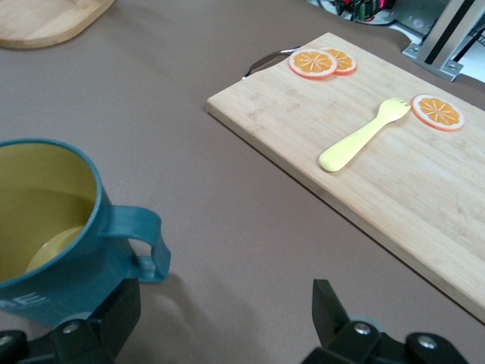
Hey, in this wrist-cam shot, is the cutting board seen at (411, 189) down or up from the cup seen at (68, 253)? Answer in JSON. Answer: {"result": "up"}
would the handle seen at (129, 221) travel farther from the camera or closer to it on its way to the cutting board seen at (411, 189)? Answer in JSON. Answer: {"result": "farther"}
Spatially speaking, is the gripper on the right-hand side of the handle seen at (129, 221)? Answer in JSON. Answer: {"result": true}
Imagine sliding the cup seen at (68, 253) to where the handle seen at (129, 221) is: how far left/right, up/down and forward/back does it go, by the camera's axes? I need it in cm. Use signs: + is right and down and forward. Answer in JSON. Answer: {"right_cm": 1.8, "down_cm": -1.1, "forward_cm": 2.2}
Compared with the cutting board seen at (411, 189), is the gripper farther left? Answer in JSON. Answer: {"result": true}
